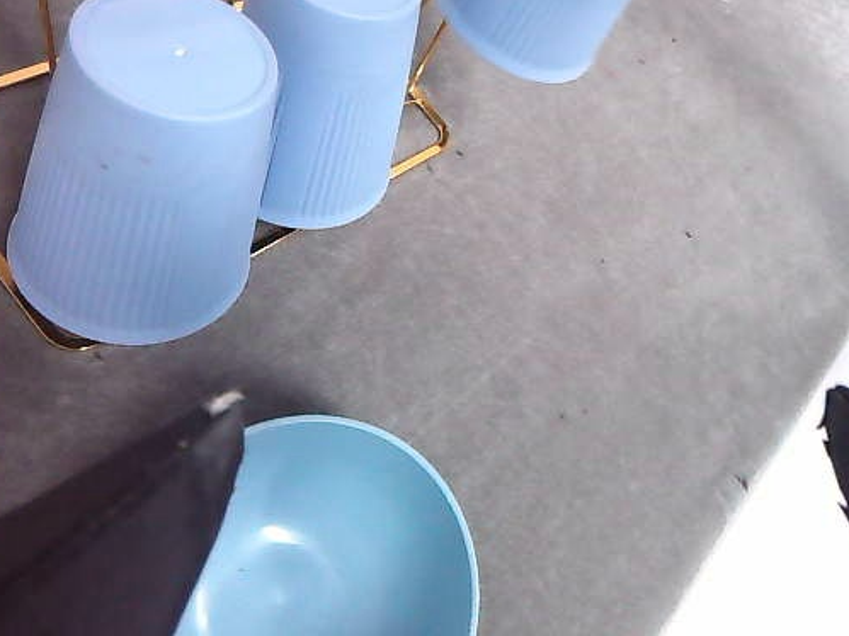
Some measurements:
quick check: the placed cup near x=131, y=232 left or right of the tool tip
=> Left
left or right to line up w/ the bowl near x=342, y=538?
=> Left
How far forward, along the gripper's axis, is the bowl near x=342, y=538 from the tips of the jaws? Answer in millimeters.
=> 141 mm
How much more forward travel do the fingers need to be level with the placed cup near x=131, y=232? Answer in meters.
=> 0.120 m
